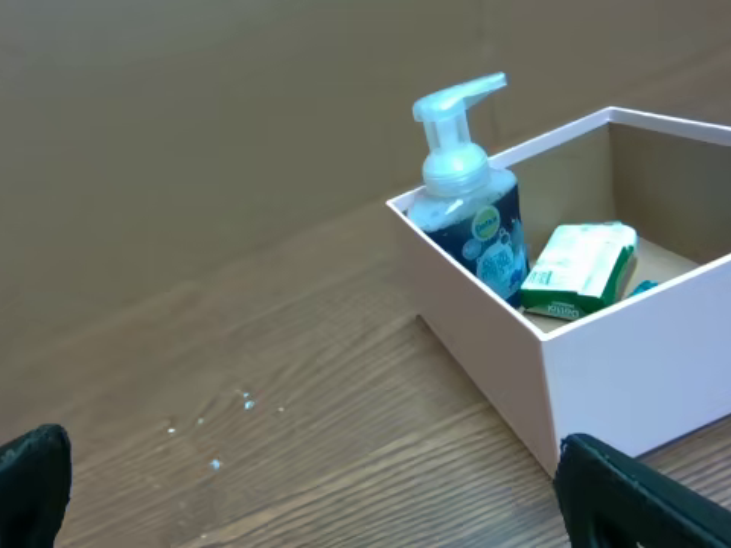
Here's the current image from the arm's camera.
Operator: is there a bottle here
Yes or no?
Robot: yes
